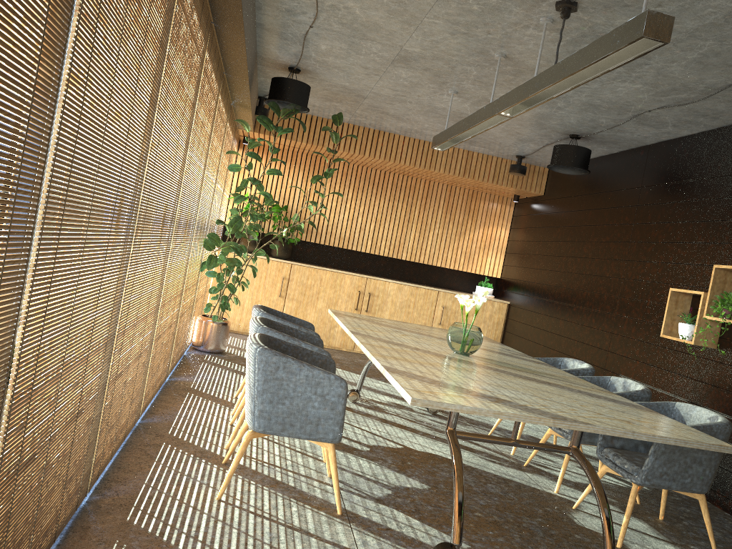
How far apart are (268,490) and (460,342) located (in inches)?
75.0

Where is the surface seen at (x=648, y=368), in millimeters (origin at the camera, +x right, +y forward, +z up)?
(3003, 6752, -1001)

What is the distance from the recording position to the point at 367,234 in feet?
35.6

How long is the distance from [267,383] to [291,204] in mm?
7158

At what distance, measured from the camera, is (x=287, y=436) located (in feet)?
12.4

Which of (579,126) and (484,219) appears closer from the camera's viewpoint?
(579,126)

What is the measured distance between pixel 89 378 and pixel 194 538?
98 centimetres

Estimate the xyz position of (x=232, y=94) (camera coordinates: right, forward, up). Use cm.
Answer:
(-149, 710, 201)

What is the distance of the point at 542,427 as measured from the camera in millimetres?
7330

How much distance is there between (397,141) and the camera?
9.69 m

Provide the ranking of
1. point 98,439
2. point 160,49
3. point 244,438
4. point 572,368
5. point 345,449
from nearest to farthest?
point 160,49 < point 98,439 < point 244,438 < point 345,449 < point 572,368

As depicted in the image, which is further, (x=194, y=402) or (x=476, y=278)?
(x=476, y=278)

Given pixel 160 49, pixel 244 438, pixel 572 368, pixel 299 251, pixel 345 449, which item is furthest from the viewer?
pixel 299 251

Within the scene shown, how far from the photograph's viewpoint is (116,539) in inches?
120

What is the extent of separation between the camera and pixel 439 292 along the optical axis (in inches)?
413

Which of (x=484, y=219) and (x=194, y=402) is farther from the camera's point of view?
(x=484, y=219)

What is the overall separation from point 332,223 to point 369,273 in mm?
1115

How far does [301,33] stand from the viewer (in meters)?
5.91

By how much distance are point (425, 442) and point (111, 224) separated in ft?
12.6

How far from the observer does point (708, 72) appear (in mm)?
5006

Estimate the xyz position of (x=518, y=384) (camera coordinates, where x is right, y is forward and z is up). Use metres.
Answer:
(1.00, 4.13, -0.72)

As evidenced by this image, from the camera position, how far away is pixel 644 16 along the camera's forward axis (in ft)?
10.3

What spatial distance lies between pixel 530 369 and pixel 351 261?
633 cm
